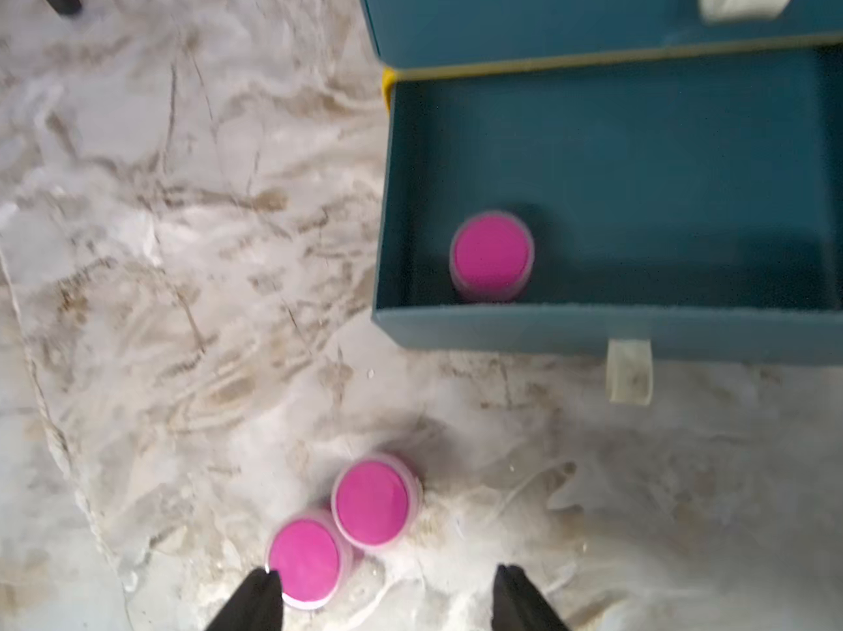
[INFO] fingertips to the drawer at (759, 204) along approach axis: 14cm
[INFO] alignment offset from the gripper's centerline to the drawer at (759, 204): 16cm right, then 5cm up
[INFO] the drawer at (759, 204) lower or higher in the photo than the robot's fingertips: higher
